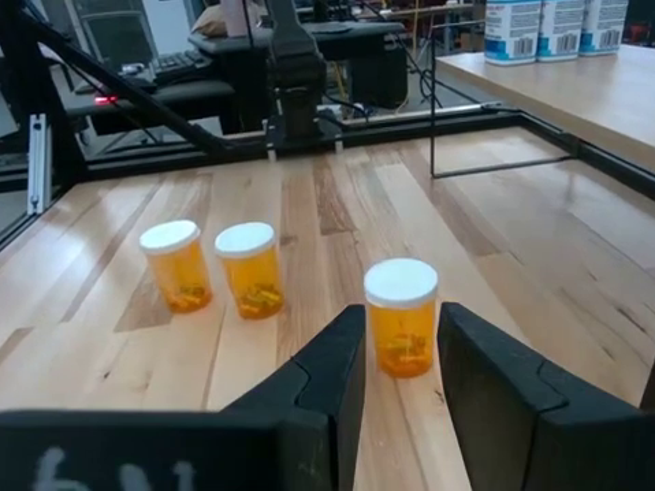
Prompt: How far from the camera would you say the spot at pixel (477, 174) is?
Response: The depth is 568 millimetres.

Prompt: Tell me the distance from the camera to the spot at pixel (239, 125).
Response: The depth is 1094 millimetres.

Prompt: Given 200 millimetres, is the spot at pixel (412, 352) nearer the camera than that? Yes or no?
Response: no

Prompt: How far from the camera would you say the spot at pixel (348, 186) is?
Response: It's roughly 580 millimetres from the lens.

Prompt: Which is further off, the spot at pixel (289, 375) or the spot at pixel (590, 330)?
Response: The spot at pixel (590, 330).

